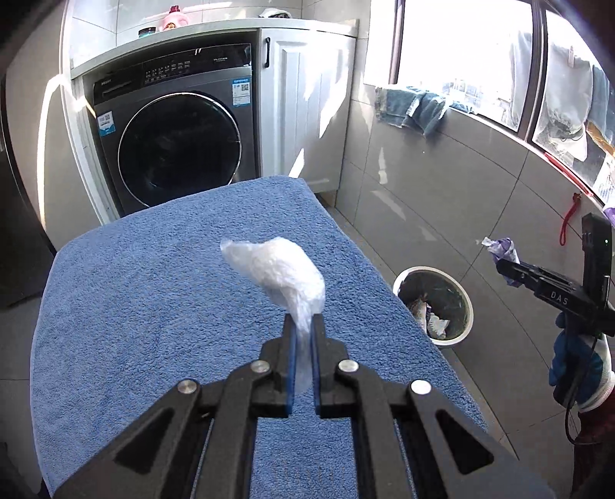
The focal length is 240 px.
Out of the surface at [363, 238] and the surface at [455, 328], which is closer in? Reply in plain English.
It looks like the surface at [455, 328] is nearer.
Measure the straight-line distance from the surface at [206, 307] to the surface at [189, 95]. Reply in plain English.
Close to 72.0 cm.
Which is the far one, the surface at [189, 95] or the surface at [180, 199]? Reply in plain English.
the surface at [189, 95]
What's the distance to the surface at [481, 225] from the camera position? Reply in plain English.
Roughly 51.8 cm.
